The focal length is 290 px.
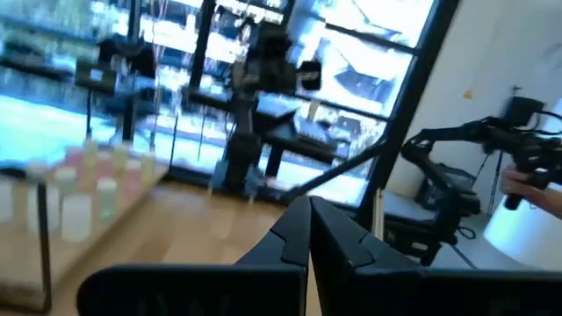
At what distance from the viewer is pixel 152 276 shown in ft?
0.114

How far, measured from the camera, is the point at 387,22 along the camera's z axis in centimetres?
241.1

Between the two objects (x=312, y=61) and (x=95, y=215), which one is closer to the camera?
(x=95, y=215)

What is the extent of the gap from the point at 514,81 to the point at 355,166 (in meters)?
2.951

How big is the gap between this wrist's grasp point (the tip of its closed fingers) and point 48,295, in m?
0.396

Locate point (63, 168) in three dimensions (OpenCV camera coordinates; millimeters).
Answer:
(-417, 15, 532)

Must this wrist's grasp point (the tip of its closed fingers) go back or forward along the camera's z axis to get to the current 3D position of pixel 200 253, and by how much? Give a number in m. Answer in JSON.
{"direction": "forward", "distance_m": 0.400}

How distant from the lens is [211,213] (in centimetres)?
63.6

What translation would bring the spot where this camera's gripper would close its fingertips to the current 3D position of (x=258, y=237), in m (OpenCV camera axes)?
(-0.063, 0.144, 0.490)

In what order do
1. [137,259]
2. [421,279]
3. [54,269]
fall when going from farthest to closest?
1. [137,259]
2. [54,269]
3. [421,279]

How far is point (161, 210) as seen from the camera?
599 millimetres

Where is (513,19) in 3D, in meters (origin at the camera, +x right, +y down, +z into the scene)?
(2.130, -1.305, 2.608)

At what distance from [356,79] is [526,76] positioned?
5.576 feet

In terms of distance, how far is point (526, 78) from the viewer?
2.743m

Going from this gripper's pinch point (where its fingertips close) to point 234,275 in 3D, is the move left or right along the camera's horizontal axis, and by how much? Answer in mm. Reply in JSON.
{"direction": "left", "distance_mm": 16}

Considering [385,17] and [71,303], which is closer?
[71,303]

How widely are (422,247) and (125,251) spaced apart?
737 mm

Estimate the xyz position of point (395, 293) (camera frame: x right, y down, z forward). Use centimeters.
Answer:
(1.5, 1.8, 3.9)

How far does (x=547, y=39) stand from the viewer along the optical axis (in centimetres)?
264.8

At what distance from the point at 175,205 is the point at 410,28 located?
2.553 meters

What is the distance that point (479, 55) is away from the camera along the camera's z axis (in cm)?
270.3

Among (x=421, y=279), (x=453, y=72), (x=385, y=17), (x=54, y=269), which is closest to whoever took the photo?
(x=421, y=279)

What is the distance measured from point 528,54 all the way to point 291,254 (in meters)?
3.665

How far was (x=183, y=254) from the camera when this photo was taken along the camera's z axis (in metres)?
0.494

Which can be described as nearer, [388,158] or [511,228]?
[388,158]

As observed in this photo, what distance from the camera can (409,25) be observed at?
7.935ft

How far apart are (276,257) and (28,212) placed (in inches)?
18.89
